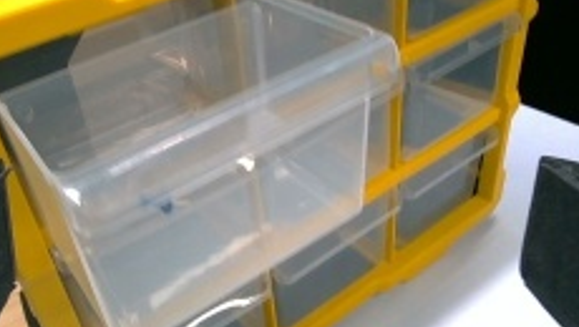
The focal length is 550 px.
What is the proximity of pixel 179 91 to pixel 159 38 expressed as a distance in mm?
24

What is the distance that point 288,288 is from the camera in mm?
390

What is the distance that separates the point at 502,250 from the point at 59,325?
0.380 meters

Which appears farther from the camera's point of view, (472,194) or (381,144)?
(472,194)

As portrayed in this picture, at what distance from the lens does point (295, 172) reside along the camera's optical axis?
0.656 ft

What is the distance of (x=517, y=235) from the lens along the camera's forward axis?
514 mm

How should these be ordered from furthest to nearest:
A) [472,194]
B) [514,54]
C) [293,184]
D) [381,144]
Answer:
1. [472,194]
2. [514,54]
3. [381,144]
4. [293,184]

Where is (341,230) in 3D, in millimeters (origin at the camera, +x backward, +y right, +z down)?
(-384, 34, 45)

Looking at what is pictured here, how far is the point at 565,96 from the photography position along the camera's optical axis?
1204 mm

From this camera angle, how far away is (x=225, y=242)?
0.632 feet

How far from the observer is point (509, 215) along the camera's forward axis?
53.5 centimetres

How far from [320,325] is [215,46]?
0.857 ft

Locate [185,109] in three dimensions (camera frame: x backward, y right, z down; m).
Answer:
(-0.227, -0.044, -0.023)

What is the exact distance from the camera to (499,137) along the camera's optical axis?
0.477 metres

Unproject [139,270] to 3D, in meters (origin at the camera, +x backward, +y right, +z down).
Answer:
(-0.174, -0.049, 0.035)

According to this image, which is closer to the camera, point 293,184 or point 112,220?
point 112,220

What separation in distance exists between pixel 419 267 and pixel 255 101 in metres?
0.354

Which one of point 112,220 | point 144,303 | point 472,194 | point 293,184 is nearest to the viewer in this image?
point 112,220

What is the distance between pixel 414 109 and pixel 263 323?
182mm

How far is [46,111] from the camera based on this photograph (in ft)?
0.617

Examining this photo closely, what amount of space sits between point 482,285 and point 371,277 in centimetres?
9.3

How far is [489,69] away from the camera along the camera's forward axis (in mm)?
440

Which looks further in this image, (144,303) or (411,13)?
(411,13)
